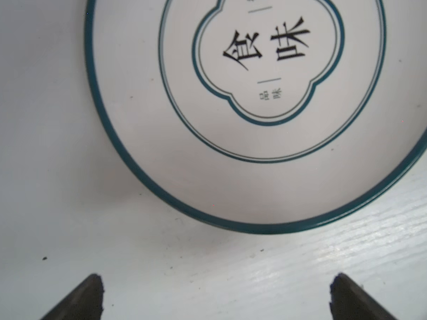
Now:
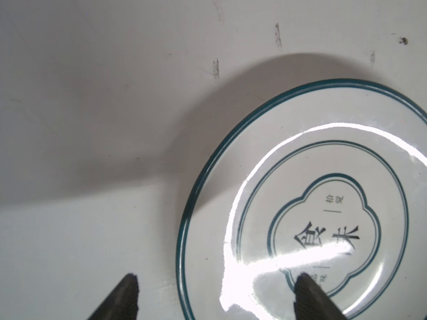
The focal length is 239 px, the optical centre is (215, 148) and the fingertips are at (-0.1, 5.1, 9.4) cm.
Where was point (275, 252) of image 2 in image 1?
[208, 78]
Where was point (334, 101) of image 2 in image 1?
out of view
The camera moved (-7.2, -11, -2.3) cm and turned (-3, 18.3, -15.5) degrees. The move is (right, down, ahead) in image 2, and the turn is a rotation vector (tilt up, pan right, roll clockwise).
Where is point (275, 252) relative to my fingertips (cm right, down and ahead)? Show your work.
Match in image 1: (208, 78)
Lens distortion: small
Without the rotation = (208, 78) rotated by (3, -18.3, 15.5) degrees = (151, 50)
Parallax in y = 50 - 252 = -202 px
Pixels from centre = 50 - 148 = -98 px
Depth = (focal length * move down - pixels from centre * move ahead) / parallax = (239 * (-11) - (-98) * (-2.3)) / (-202) = (-2629 - 225.4) / (-202) = -2854.4 / (-202) = 14.1 cm
Right of the camera ~ 3.6 cm
Down from the camera ~ 5.8 cm
From the fingertips = (right, down, depth) - fingertips = (3.6, 5.8, 14.1) - (-0.1, 5.1, 9.4) = (3.7, 0.7, 4.7) cm
Between the fingers? no
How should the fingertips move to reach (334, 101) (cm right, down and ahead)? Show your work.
Match in image 1: out of view, so can't triangulate
Depth by eye ~ 13.4 cm
Right of the camera = (x - centre x) * depth / focal length = (334 - 215) * 13.4 / 239 = 6.7 cm
Down from the camera = (y - centre y) * depth / focal length = (101 - 148) * 13.4 / 239 = -2.6 cm
From the fingertips = (right, down, depth) - fingertips = (6.7, -2.6, 13.4) - (-0.1, 5.1, 9.4) = (6.8, -7.7, 4.0) cm
Between the fingers? no
